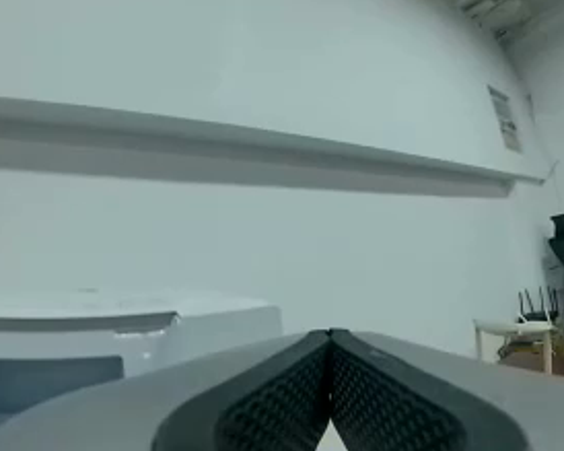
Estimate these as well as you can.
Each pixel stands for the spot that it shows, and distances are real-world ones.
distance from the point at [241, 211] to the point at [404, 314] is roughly 827 millimetres
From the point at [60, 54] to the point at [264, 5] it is 728 millimetres.
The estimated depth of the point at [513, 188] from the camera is 1968 millimetres.
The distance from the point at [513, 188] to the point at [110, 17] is 2608 millimetres.
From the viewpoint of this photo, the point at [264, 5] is 997 millimetres away.
